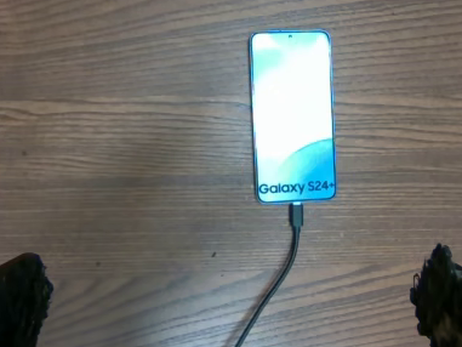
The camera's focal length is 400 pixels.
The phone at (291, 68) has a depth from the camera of 36.3cm.
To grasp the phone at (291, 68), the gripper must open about 7.5cm.
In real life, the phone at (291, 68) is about 15.7cm long.
